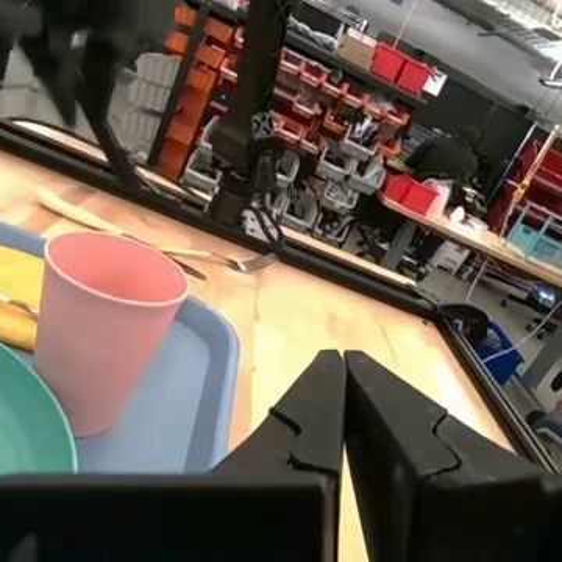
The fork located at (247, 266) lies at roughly 66.0 centimeters from the camera.
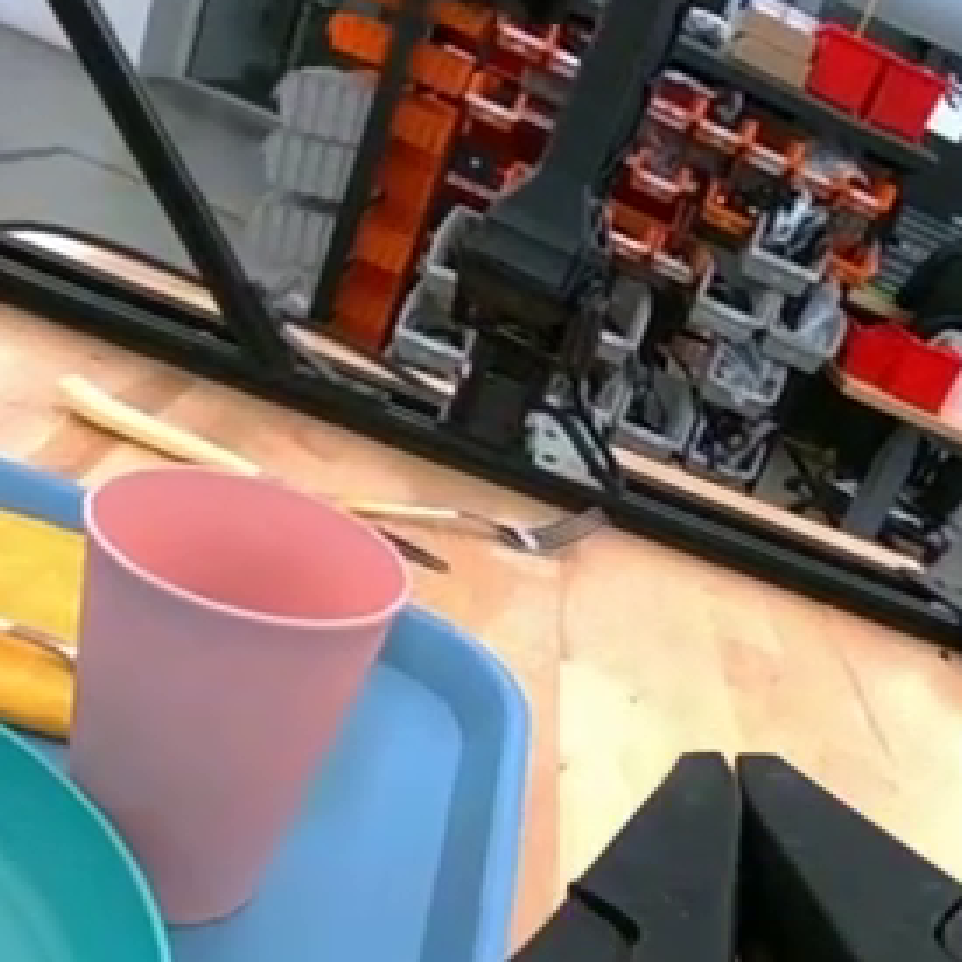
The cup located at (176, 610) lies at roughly 24.9 centimeters from the camera.
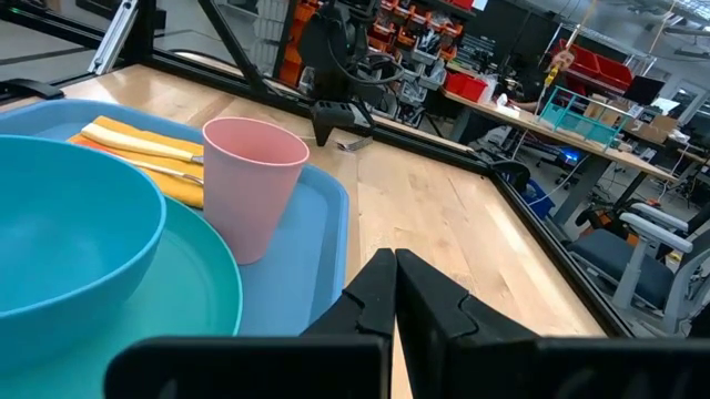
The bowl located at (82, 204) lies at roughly 25.2 centimeters from the camera.
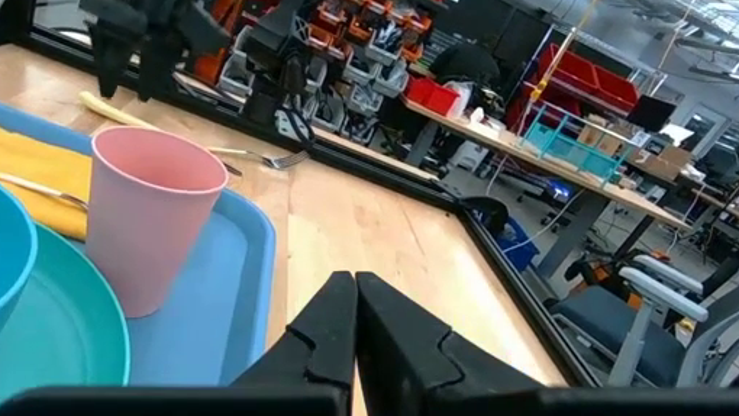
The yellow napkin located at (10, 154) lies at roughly 39.7 centimeters from the camera.
